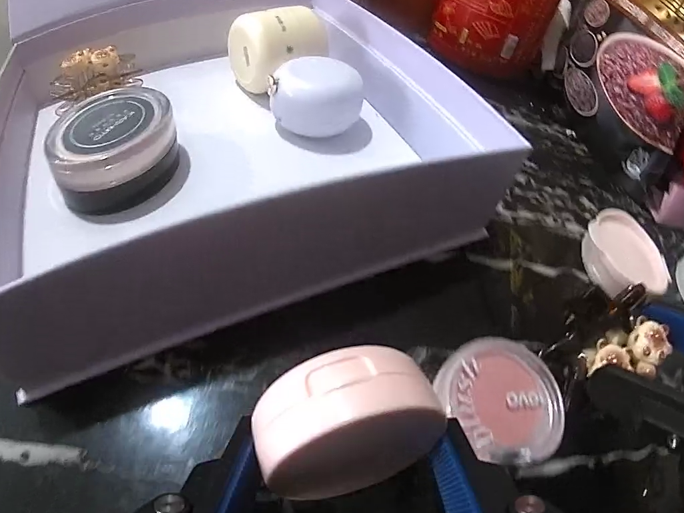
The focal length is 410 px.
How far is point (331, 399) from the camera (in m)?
0.087
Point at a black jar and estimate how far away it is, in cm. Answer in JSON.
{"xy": [114, 152], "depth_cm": 14.2}
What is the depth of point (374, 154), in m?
0.209
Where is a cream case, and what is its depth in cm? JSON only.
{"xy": [274, 45], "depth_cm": 18.6}
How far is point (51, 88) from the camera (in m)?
0.192
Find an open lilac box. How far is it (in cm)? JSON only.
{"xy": [231, 289], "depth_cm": 13.4}
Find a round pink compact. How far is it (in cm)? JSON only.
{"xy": [348, 419], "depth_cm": 8.5}
